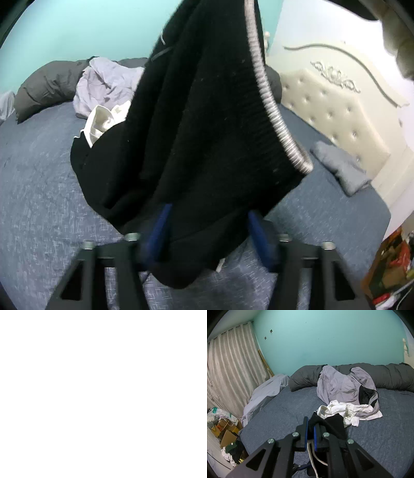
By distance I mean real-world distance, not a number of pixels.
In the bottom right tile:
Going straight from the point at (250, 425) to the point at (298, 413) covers 673 mm.
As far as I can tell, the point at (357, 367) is 674 mm from the camera.
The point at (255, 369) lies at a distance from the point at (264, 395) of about 929 mm.
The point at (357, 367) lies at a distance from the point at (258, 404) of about 1288 mm.
